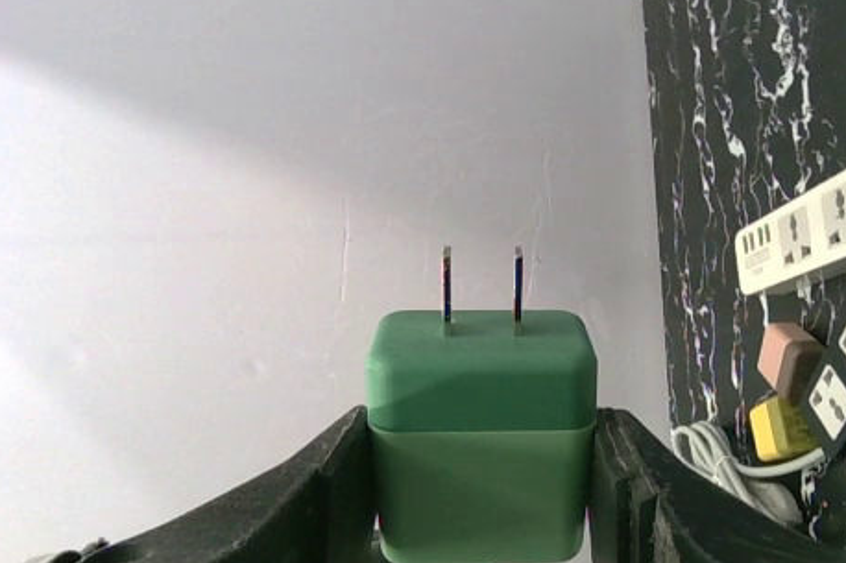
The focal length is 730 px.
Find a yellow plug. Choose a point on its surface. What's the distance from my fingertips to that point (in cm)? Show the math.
Where the fingertips would meet: pixel (488, 419), depth ≈ 14.9 cm
Yellow plug: pixel (782, 436), depth ≈ 49.8 cm
Forward = object depth - fingertip depth = 49.8 - 14.9 = 34.9 cm
Right of the fingertips ≈ 18.3 cm
Down from the fingertips ≈ 5.1 cm
Distance = √(forward² + right² + down²) = √(34.9² + 18.3² + 5.1²) = 39.7 cm
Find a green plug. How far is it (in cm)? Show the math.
Location: (479, 395)
Opposite edges: (368, 407), (593, 407)
Apparent size = 593 - 368 = 225 px
Actual size ≈ 4.0 cm
Distance from the camera = focal length × actual size / apparent size = 730 × 4.0 / 225 = 13.0 cm
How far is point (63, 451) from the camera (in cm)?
67.9
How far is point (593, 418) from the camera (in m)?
0.14
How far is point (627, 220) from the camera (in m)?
0.79
